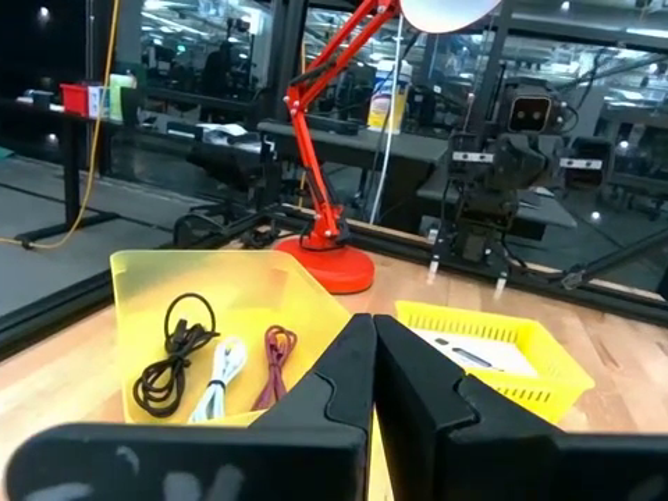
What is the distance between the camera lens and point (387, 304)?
587 millimetres

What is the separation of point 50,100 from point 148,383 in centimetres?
252.5

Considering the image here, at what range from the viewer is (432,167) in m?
1.067

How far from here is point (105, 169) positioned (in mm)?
3834

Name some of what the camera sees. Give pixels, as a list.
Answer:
- black cord [177,354]
- pale cord [224,379]
- dark red cord [276,365]

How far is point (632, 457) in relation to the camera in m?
0.035

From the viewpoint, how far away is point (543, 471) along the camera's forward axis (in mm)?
37

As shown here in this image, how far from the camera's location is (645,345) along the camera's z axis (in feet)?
1.998

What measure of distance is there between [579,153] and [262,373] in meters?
0.457

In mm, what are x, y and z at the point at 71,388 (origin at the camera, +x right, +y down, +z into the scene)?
(-200, 105, 333)

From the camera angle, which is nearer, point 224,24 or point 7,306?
point 7,306

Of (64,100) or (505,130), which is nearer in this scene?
(505,130)

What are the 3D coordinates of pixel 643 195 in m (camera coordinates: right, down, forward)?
(2.167, -0.385, 3.213)

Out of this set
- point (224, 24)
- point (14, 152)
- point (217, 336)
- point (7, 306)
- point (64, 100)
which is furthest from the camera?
point (14, 152)

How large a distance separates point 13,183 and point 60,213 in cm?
83.9

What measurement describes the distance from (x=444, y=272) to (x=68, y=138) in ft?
8.559

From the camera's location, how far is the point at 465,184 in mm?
582

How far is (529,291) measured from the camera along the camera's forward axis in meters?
0.727
